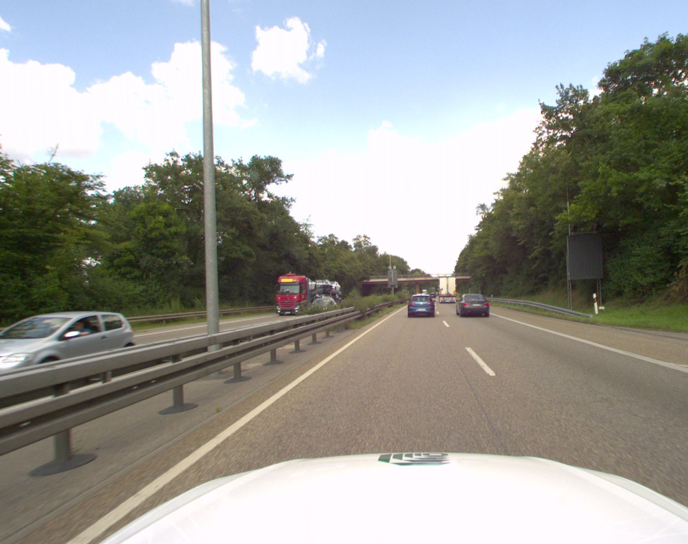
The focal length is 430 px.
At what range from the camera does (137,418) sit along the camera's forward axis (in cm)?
650

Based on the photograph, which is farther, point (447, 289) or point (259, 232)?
point (447, 289)

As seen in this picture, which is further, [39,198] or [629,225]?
[39,198]

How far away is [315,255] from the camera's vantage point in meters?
70.4

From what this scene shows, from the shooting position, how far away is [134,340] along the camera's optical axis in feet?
41.4

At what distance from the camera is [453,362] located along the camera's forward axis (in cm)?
929

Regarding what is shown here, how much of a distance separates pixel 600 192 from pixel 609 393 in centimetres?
1849

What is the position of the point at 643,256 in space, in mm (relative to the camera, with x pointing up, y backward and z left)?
(763, -19415, -14972)

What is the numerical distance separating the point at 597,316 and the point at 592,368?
14.5 meters

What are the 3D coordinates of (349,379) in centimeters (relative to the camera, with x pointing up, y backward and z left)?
(-197, -789, -15)

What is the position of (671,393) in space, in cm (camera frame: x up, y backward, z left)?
(-177, -560, -484)

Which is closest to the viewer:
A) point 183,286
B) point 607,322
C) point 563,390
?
point 563,390

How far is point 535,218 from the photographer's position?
1224 inches

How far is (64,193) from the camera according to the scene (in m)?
24.6

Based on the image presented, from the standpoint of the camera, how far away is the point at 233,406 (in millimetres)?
6421

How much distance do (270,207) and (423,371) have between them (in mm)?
48732

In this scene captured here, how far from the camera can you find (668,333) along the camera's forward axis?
42.3ft

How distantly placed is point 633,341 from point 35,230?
29.5 meters

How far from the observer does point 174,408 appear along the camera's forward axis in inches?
266

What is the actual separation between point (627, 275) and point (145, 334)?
22.7 metres

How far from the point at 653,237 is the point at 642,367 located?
1556cm

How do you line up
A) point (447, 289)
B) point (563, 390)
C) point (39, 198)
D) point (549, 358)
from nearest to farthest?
point (563, 390)
point (549, 358)
point (39, 198)
point (447, 289)

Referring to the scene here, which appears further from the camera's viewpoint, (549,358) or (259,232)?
(259,232)
